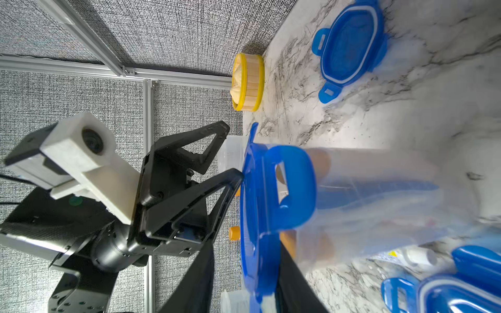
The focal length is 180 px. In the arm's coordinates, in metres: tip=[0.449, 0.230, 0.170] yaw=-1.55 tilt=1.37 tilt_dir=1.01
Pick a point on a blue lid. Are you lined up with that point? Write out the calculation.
Blue lid: at (350, 44)
Spot straight below the gripper: (425, 232)
Offset right in the picture ≈ -0.066 m
Offset up in the picture ≈ 0.183 m
Picture right, in the arm's axes = (cos(yaw), sin(yaw)) = (cos(-1.55), sin(-1.55)) = (0.021, -1.000)
Picture up, in the arm's axes = (-sin(yaw), cos(yaw)) = (1.000, 0.021)
Move = offset right * picture right + offset up * picture up = -0.066 * (0.021, -1.000) + 0.183 * (1.000, 0.021) = (0.182, 0.070) m
Target = tip + move = (0.449, 0.230) + (0.182, 0.070) = (0.631, 0.300) m
Length of the move = sqrt(0.182^2 + 0.070^2) = 0.195 m
Lined up (within 0.02 m)? 0.195 >= 0.02, so no
